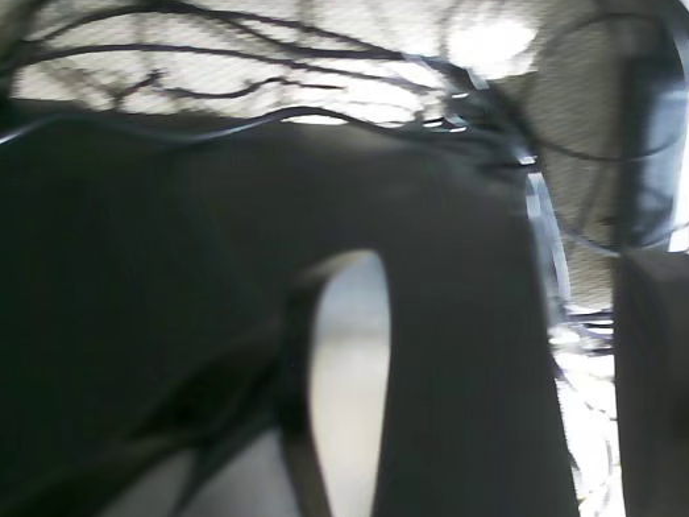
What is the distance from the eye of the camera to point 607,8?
652 millimetres

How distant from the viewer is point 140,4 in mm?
766

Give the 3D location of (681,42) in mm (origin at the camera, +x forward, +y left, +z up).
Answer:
(641, -313, 204)

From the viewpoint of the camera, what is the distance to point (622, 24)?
25.76 inches

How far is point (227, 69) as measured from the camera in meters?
0.774

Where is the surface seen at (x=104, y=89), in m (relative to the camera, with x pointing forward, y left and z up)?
(0.811, 0.226, 0.163)

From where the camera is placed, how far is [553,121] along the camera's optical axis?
714mm

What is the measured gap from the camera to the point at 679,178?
68.7cm

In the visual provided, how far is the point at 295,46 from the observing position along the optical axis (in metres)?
0.746

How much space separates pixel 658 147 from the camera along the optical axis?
689 mm

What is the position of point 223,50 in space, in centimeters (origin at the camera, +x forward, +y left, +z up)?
(76.5, 10.8, 19.6)

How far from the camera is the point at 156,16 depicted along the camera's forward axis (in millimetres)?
767
